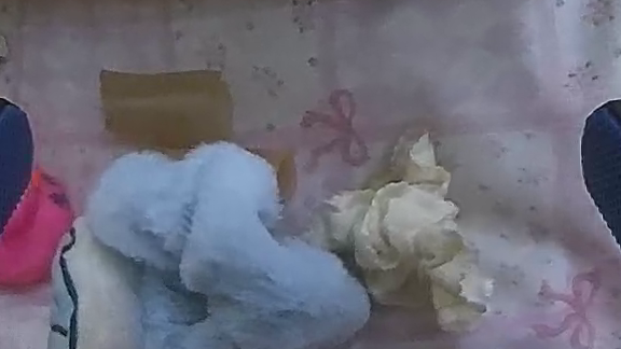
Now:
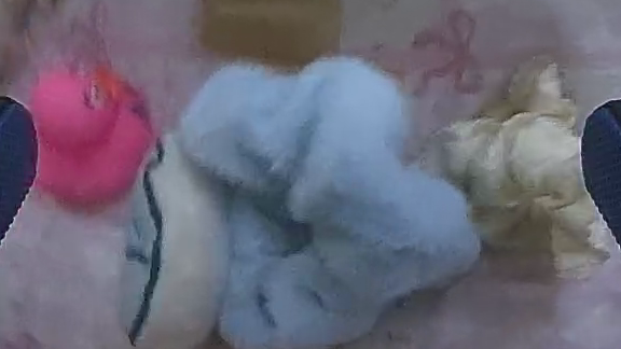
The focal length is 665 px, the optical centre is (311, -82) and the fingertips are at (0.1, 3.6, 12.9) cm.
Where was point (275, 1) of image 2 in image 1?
[171, 92]
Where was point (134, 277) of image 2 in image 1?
out of view
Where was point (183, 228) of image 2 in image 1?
[97, 302]
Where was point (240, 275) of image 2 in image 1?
[153, 342]
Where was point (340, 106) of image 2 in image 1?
[217, 186]
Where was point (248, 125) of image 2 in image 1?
[141, 208]
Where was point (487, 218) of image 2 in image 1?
[374, 279]
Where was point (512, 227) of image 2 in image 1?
[401, 286]
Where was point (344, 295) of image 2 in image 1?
out of view
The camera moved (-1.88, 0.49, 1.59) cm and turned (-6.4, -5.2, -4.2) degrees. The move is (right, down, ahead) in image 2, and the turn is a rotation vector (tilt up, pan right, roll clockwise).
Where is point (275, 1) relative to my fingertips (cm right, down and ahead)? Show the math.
Match in image 1: (171, 92)
Lens distortion: too large to triangulate
Depth ≈ 20.0 cm
Right of the camera = (x - centre x) · depth / focal length = (275 - 311) · 20.0 / 665 = -1.1 cm
Down from the camera = (y - centre y) · depth / focal length = (1 - (-82)) · 20.0 / 665 = 2.5 cm
Offset = (right, down, depth) - fingertips = (-1.1, 2.5, 20.0) - (0.1, 3.6, 12.9) = (-1.2, -1.1, 7.1) cm
Would closing now pinch that exact spot? no
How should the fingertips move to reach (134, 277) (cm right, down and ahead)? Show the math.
Match in image 1: out of view, so can't triangulate
Depth ≈ 14.8 cm
Right of the camera ≈ -4.5 cm
Down from the camera ≈ 9.2 cm
Offset = (right, down, depth) - fingertips = (-4.5, 9.2, 14.8) - (0.1, 3.6, 12.9) = (-4.6, 5.6, 1.9) cm
Would closing now pinch that exact spot? no
